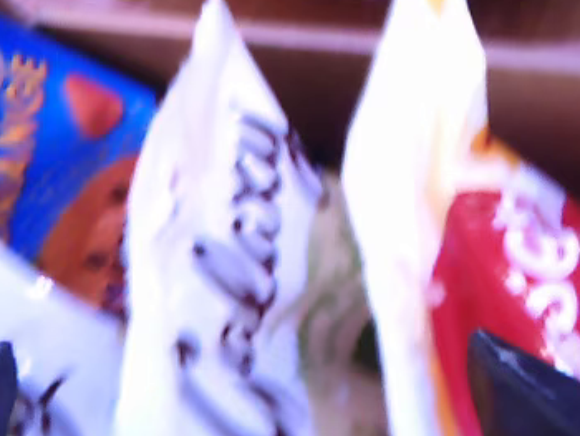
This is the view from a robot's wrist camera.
depth to the spot at pixel [395, 93]	14.4 centimeters.
deeper object, the spot at pixel [496, 68] vs the spot at pixel [547, 352]	The spot at pixel [496, 68].
depth at the spot at pixel [491, 206]	16.5 centimeters.
the spot at pixel [491, 206] / the spot at pixel [547, 352] distance	3.2 centimeters.
range to the spot at pixel [67, 257]	17.1 centimeters.
the spot at pixel [198, 80] depth (from camera)	15.0 centimeters.
measured depth of the spot at pixel [67, 266]	17.1 centimeters.
